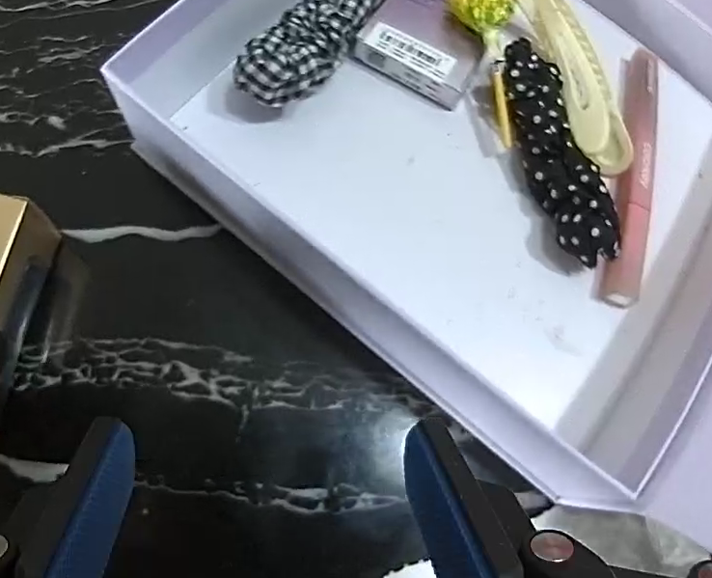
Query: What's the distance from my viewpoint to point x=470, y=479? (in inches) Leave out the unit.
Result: 3.8
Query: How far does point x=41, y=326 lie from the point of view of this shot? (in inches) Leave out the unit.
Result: 8.2
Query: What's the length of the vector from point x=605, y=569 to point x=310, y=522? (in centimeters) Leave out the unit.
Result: 13.9
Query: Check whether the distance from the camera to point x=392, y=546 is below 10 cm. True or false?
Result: False.
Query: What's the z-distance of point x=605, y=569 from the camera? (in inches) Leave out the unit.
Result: 2.9
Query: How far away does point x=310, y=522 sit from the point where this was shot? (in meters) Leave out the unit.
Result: 0.197
